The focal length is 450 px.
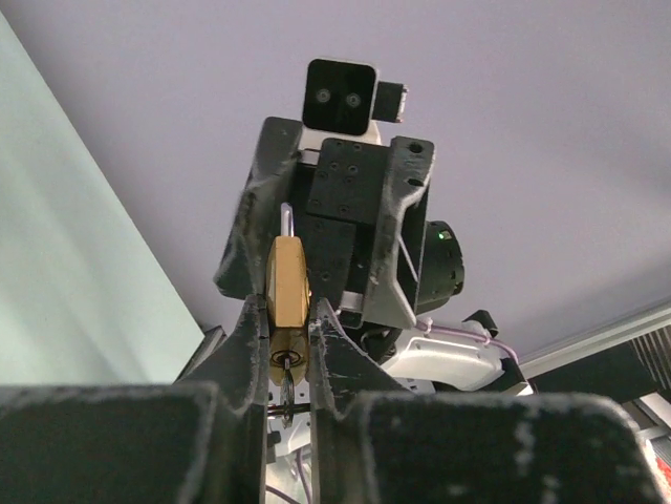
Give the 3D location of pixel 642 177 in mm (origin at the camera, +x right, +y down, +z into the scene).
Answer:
(479, -116, 741)

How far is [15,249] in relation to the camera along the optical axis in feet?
1.521

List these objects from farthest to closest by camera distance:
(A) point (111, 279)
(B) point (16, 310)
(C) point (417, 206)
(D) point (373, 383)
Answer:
1. (A) point (111, 279)
2. (B) point (16, 310)
3. (C) point (417, 206)
4. (D) point (373, 383)

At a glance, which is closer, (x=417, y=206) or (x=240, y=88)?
(x=417, y=206)

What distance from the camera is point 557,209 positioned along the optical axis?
0.757 m

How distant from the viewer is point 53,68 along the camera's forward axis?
705mm

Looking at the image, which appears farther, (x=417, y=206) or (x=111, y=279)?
(x=111, y=279)

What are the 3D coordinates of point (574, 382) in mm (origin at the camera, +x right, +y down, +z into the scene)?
(466, 257, 918)

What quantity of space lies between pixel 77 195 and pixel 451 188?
57.1cm

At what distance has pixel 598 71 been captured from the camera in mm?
699

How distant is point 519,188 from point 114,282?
635 mm

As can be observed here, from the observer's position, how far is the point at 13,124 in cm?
55.1

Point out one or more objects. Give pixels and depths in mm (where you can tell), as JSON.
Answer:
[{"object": "small key", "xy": [286, 380]}, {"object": "padlock", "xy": [286, 284], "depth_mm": 123}]

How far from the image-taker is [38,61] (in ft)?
2.300

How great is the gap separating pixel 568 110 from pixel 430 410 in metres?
0.797

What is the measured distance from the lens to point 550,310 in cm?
80.6

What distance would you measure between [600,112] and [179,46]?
65.9 cm

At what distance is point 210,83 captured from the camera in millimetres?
711
